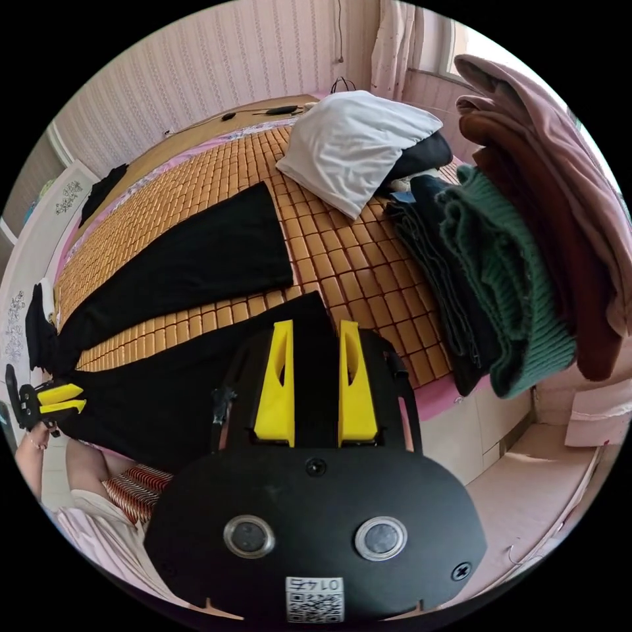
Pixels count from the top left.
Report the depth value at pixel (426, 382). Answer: about 184 mm
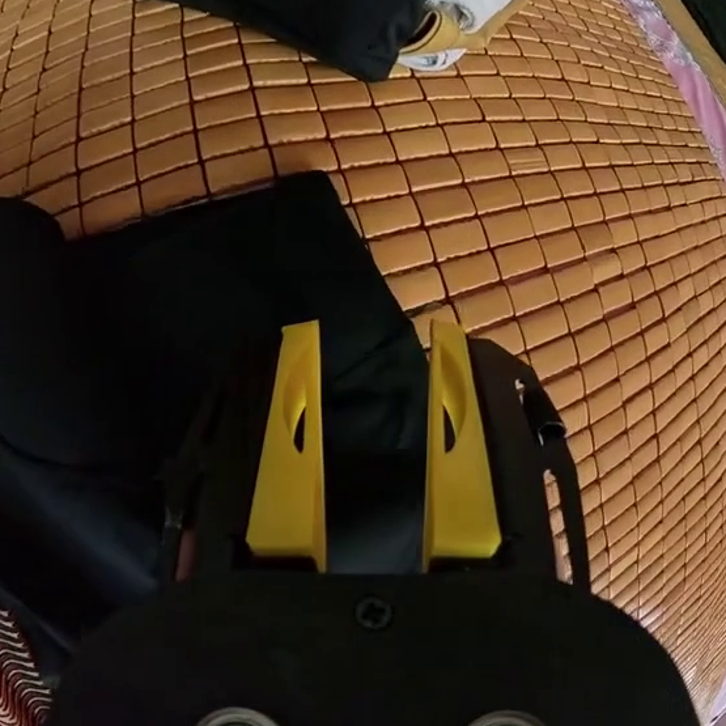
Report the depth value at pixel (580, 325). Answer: about 215 mm
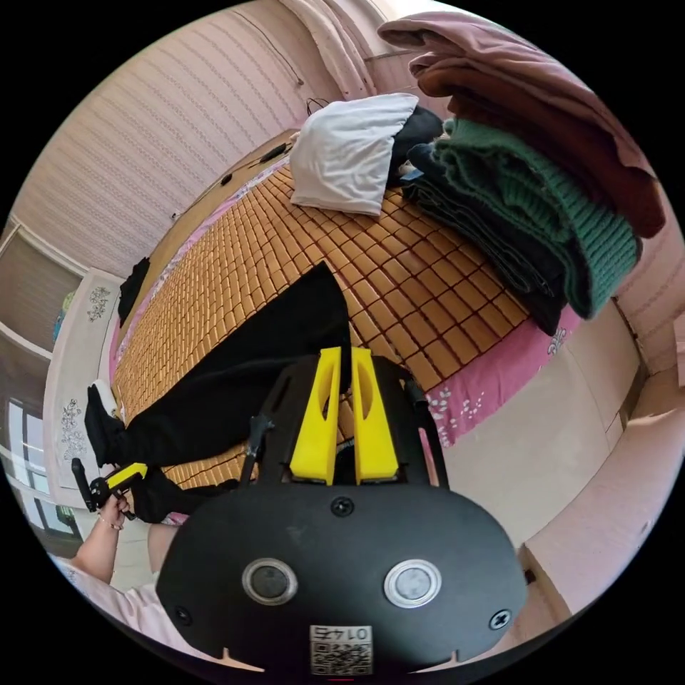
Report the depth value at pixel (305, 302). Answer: about 266 mm
